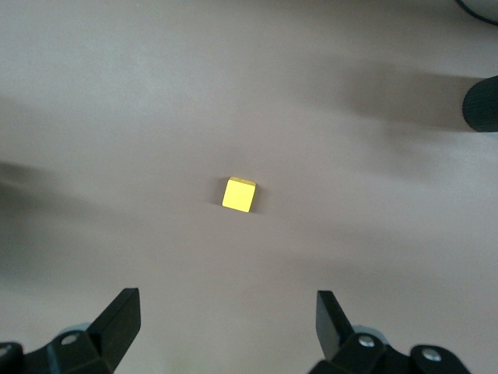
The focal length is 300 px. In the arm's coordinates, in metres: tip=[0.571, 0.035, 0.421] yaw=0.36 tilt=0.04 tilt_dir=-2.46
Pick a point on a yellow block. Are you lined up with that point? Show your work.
Yellow block: pixel (239, 194)
Where the gripper would land: (251, 194)
Error right in the picture ≈ -0.022 m
Error up in the picture ≈ 0.000 m
Picture right, in the arm's axes = (cos(yaw), sin(yaw)) = (cos(0.36), sin(0.36)) = (0.936, 0.352)
Picture up, in the arm's axes = (-sin(yaw), cos(yaw)) = (-0.352, 0.936)
Move = error right × picture right + error up × picture up = -0.022 × (0.936, 0.352) + 0.000 × (-0.352, 0.936) = (-0.021, -0.008) m
New position = tip + move = (0.571, 0.035) + (-0.021, -0.008) = (0.550, 0.027) m
Distance to move = √((-0.021)² + (-0.008)²) = 0.022 m
Lined up (within 0.02 m)? 0.022 ≥ 0.02, so no
